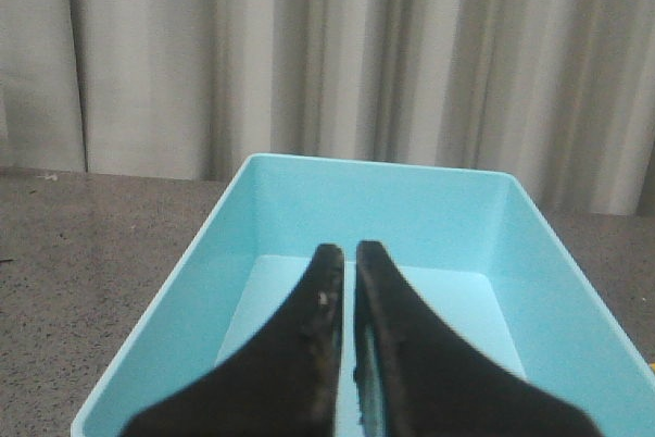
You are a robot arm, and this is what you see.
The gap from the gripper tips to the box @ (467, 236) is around 0.400 meters.
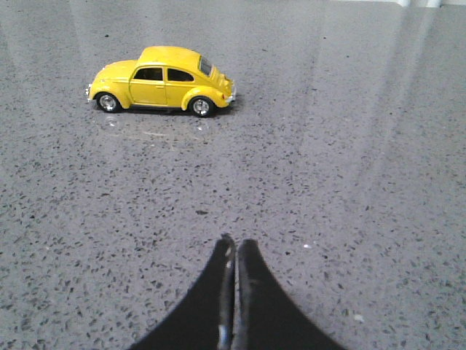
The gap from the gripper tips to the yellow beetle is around 0.176 meters.
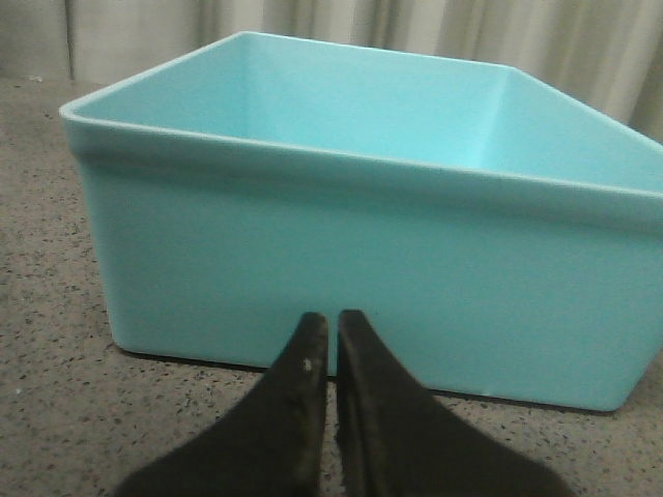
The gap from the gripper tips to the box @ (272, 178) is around 0.079 meters.
